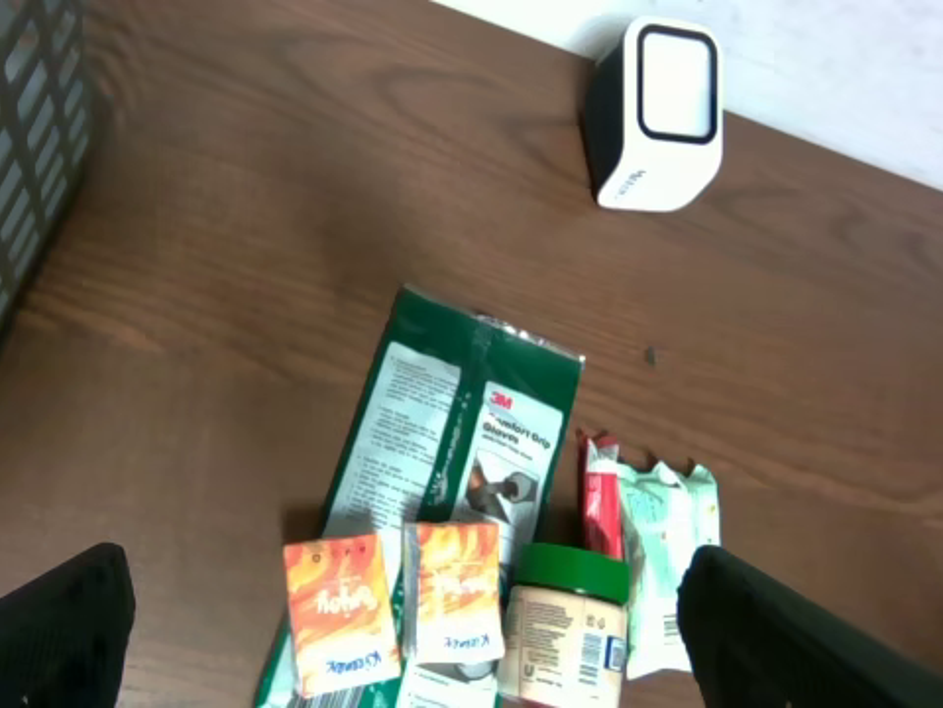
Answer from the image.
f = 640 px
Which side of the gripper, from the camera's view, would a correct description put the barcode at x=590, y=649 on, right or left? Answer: Right.
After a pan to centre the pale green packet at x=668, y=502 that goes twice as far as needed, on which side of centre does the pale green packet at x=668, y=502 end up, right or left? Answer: Left.
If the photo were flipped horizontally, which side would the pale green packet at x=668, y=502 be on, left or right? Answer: Left.
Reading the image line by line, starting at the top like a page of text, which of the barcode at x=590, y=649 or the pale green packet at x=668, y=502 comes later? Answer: The barcode.
